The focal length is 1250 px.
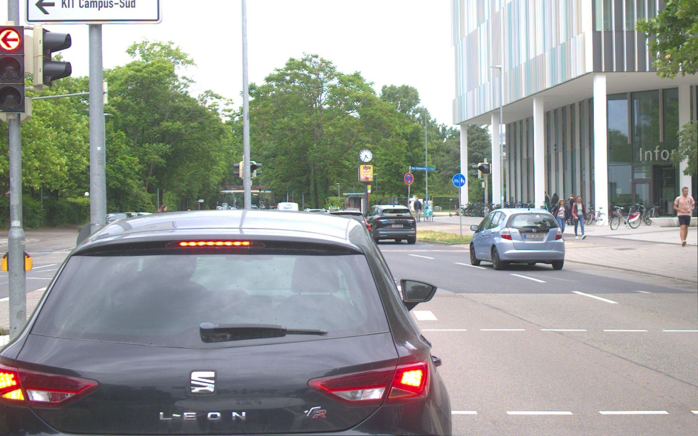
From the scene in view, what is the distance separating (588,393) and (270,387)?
6.12 metres

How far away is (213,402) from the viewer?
384cm

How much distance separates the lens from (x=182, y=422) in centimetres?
402

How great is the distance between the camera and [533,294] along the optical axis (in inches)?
838

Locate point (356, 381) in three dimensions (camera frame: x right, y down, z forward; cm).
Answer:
(3, 55, 411)

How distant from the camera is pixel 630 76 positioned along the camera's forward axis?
69263 mm

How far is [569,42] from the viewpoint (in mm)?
71854

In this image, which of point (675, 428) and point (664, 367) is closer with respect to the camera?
point (675, 428)

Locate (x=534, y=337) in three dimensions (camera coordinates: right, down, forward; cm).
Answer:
(212, 139, 1407)

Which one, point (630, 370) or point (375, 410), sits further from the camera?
point (630, 370)

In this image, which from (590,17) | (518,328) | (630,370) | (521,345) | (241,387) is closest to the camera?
(241,387)

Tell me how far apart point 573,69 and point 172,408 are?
69388 millimetres

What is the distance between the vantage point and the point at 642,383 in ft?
34.1

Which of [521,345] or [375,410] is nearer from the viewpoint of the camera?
[375,410]

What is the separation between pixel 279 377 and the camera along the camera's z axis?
4092mm

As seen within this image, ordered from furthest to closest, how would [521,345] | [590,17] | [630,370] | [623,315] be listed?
[590,17], [623,315], [521,345], [630,370]

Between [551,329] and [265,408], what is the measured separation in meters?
11.4

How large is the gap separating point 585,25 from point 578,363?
193 feet

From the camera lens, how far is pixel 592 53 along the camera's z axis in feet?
219

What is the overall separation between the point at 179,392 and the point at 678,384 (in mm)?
7163

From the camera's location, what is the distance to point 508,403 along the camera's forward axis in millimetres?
9380

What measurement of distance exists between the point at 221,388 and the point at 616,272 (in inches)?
1000

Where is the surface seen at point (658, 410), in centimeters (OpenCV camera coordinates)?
(230, 144, 915)
